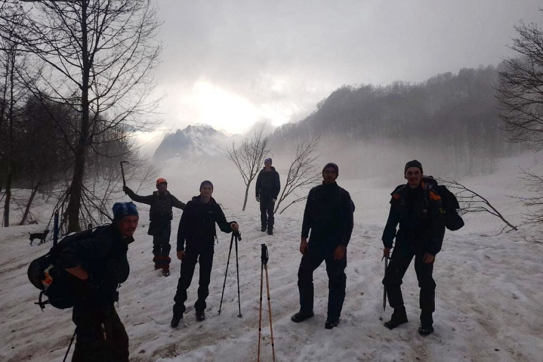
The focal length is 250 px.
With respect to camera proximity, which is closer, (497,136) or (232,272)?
(232,272)

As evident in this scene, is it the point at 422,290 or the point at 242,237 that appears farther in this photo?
the point at 242,237

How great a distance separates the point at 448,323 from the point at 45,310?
732cm

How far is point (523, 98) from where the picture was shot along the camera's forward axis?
943cm

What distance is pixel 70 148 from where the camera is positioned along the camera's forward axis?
354 inches

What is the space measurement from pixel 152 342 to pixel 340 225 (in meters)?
3.27

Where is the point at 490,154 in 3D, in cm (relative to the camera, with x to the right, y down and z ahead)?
(4360, -517, 5009)

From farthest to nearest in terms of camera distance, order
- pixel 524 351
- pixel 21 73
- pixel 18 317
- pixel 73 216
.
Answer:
pixel 73 216 > pixel 21 73 > pixel 18 317 > pixel 524 351

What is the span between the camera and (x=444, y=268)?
6066 mm

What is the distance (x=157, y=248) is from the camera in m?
6.37

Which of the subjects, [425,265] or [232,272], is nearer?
[425,265]

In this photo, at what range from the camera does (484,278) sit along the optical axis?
5.44m

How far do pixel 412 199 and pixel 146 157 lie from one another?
46.9m

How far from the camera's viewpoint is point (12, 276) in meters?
7.16

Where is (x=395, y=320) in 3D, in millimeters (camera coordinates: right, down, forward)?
(1811, 2042, 3686)

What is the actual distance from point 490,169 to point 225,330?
5809 centimetres

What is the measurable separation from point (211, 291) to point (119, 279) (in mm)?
2824

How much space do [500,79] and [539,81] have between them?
156 cm

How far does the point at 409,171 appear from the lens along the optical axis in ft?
11.8

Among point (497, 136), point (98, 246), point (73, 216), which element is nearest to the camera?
point (98, 246)

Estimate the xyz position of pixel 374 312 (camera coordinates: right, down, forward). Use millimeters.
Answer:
(1688, 2146, 4113)

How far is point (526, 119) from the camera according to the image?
10.2 m

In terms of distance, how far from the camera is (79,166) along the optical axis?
9.46 meters
